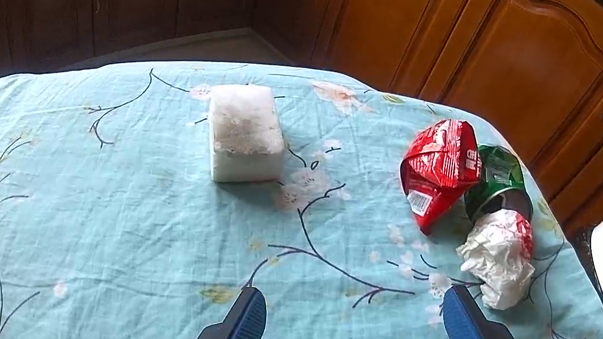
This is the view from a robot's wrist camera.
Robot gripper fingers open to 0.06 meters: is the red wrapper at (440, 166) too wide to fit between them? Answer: Yes.
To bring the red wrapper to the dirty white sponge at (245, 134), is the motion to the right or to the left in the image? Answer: Left.
